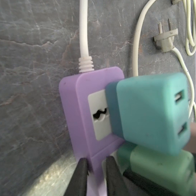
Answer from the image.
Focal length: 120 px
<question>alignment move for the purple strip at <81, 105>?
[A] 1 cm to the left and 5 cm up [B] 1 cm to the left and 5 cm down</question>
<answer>A</answer>
